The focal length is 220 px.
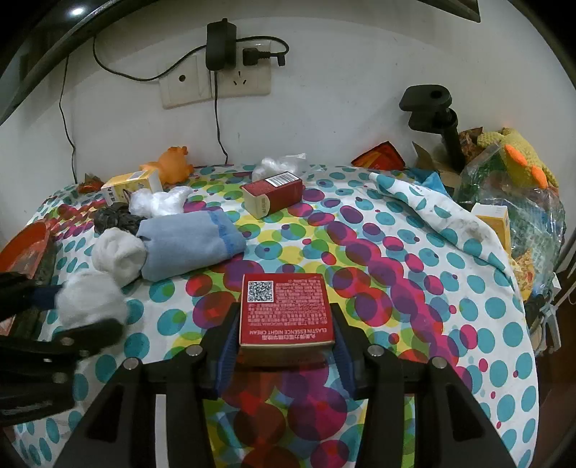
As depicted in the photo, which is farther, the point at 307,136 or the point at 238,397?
the point at 307,136

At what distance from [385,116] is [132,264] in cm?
37.8

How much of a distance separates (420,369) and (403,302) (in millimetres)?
96

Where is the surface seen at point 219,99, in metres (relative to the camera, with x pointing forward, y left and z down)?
(0.262, 0.094, -0.218)

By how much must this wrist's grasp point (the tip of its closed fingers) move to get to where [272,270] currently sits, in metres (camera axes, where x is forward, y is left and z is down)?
(0.052, 0.011, -0.018)

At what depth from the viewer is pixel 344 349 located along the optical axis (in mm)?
83

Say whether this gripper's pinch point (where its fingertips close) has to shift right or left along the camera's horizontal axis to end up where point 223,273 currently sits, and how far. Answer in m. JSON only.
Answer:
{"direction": "left", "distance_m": 0.051}

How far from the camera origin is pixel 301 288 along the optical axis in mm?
113

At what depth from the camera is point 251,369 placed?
0.122 m

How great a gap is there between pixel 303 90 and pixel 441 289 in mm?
302

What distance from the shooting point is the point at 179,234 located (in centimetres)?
16.8

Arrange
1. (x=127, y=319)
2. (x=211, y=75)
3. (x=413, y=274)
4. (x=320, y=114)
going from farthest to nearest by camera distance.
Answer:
(x=320, y=114)
(x=211, y=75)
(x=413, y=274)
(x=127, y=319)

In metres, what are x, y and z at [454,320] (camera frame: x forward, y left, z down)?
(0.136, -0.141, 0.060)

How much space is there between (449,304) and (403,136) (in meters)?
0.284

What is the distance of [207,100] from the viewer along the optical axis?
0.261m

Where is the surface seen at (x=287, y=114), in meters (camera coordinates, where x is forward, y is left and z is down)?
(0.284, -0.005, -0.197)

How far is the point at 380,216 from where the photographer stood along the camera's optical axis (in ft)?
0.773

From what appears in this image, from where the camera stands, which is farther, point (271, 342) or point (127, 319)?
point (127, 319)

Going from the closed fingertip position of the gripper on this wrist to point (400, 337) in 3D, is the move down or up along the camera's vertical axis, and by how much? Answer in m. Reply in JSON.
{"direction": "down", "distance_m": 0.027}

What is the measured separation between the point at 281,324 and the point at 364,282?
0.319 feet

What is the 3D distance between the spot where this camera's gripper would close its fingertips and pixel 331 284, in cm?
5.4

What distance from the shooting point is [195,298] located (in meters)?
0.161

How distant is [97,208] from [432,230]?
1.618ft

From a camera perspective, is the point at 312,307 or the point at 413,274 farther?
the point at 413,274

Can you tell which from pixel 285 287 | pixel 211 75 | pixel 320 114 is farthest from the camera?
pixel 320 114

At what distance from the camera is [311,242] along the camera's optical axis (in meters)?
0.204

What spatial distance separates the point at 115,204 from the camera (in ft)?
0.668
